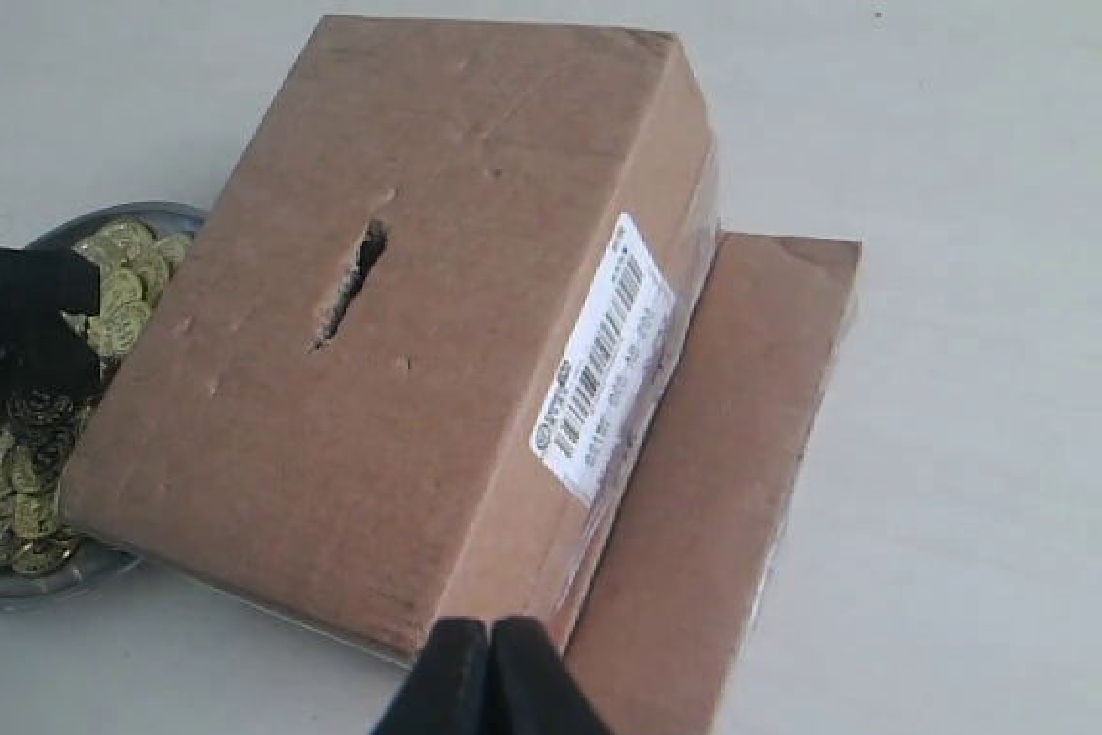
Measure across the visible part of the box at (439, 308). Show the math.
Physical span: about 15.7 cm
Opposite edges: (209, 219), (659, 394)
Span in pixels = sqrt((659 - 209)^2 + (394 - 219)^2) = 483 px
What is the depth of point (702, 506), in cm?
32.4
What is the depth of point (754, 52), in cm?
40.8
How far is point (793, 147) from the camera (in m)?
0.381
